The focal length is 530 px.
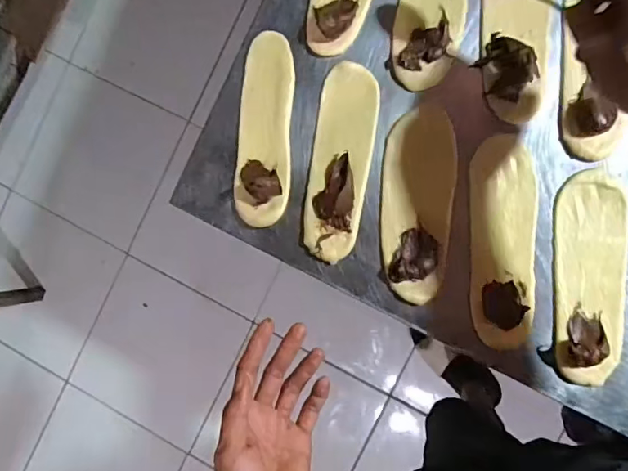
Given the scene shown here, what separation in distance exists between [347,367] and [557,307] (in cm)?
95.1

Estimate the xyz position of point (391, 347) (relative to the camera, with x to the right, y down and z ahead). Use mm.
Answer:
(203, 295, 1381)

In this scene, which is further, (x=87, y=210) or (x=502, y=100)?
(x=87, y=210)

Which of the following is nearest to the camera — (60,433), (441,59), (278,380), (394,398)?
(278,380)

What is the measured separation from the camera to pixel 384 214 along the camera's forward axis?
53.9cm

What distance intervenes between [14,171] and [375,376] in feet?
3.94

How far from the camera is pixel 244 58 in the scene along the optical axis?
57.3cm

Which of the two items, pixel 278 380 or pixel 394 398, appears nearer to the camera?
pixel 278 380

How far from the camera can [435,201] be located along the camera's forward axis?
0.53m

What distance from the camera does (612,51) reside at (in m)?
0.36

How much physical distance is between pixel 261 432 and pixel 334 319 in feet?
3.13

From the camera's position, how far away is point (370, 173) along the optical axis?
54.4 cm

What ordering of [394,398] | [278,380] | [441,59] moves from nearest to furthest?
[278,380] < [441,59] < [394,398]

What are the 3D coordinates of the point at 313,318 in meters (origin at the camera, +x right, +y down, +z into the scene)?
(-0.001, 0.221, 1.403)

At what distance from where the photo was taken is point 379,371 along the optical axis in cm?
139.3

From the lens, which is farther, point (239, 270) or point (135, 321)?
point (239, 270)

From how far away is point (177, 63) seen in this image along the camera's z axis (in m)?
1.54

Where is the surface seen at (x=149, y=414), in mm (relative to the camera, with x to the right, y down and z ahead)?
(-478, 521, 1527)

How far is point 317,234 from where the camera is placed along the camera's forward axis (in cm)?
54.5

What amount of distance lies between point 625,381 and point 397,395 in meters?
0.92

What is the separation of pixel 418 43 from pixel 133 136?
1.25 metres

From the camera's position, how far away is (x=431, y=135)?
0.54 m

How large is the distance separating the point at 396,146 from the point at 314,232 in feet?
0.40
